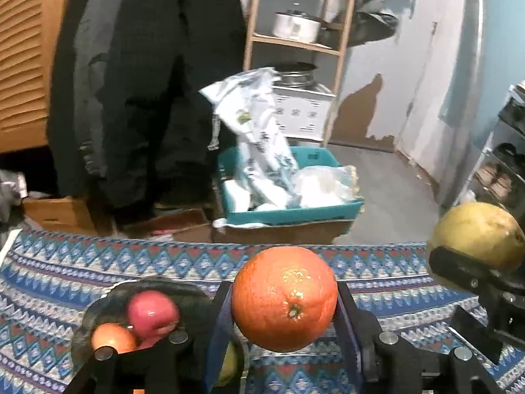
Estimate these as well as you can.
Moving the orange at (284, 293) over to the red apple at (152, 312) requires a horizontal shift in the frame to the left.
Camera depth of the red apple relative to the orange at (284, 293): farther.
